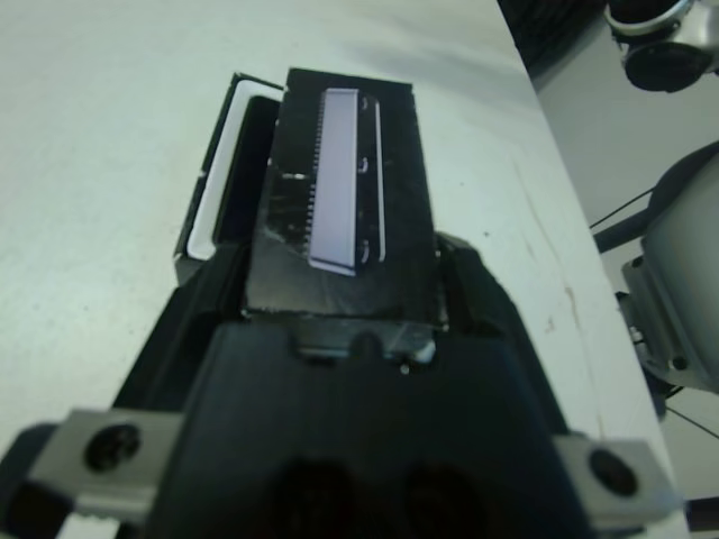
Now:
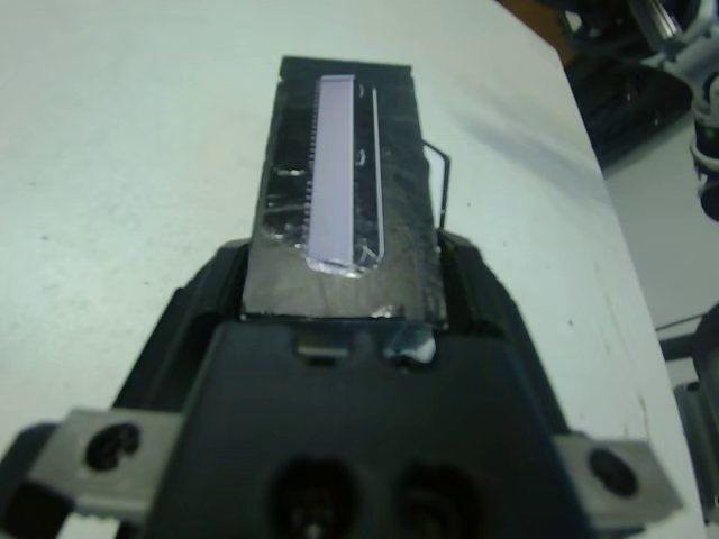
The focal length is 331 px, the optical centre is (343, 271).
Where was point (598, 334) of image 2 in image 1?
[519, 237]
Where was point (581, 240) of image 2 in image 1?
[501, 148]
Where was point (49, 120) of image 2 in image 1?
out of view
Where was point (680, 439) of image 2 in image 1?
[616, 316]
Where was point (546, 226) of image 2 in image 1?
[461, 143]
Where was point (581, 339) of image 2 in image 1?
[500, 247]
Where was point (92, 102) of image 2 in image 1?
out of view
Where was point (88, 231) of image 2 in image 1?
out of view
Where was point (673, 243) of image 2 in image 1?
[637, 119]
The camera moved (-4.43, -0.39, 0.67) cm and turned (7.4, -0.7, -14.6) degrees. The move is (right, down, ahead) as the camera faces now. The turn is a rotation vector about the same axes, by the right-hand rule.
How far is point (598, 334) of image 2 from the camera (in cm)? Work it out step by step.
In image 1: (519, 237)
Lens distortion: small
Without the rotation = (519, 237) rotated by (-7.4, 0.7, 14.6) degrees = (522, 326)
Parallax in x = 522 − 598 = -76 px
Pixels from centre = 522 − 343 = 179 px
Depth = (focal length × move right − pixels from centre × move ahead) ÷ parallax = (331 × (-4.43) − 179 × 0.67) ÷ (-76) = (-1466.33 − 119.93) ÷ (-76) = -1586.26 ÷ (-76) = 20.9 cm
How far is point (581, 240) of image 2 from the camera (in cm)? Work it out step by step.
In image 1: (501, 148)
Lens distortion: small
Without the rotation = (501, 148) rotated by (-7.4, 0.7, 14.6) degrees = (521, 236)
Parallax in x = 521 − 581 = -60 px
Pixels from centre = 521 − 343 = 178 px
Depth = (focal length × move right − pixels from centre × move ahead) ÷ parallax = (331 × (-4.43) − 178 × 0.67) ÷ (-60) = (-1466.33 − 119.26) ÷ (-60) = -1585.59 ÷ (-60) = 26.4 cm
